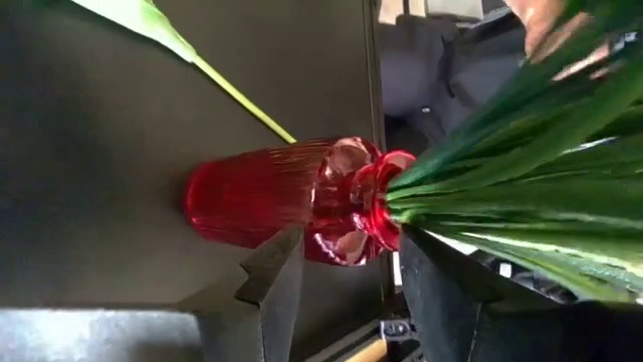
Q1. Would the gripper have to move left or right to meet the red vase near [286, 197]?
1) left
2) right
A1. 1)

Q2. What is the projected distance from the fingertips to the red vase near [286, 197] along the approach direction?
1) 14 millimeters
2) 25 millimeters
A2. 2)

